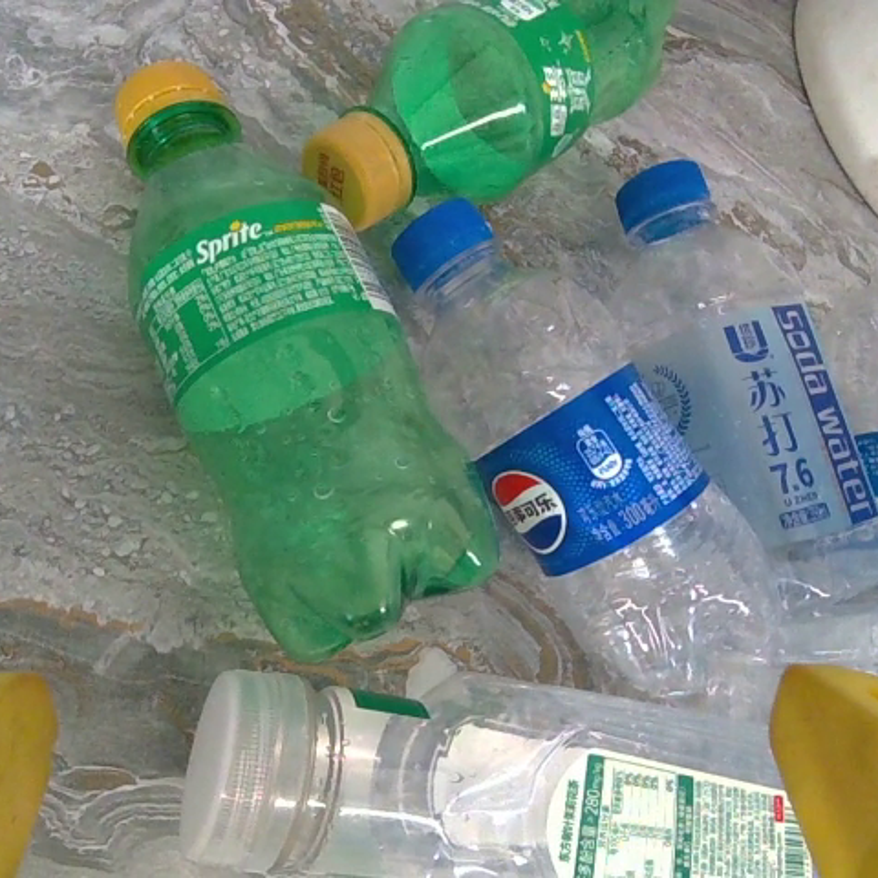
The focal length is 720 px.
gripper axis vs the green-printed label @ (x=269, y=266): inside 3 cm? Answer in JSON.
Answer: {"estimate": false}
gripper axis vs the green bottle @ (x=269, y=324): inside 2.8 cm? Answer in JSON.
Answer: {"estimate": false}
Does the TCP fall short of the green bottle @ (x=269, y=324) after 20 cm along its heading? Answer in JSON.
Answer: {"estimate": false}
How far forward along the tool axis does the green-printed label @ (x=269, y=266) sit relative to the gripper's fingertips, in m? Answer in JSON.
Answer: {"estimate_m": 0.092}
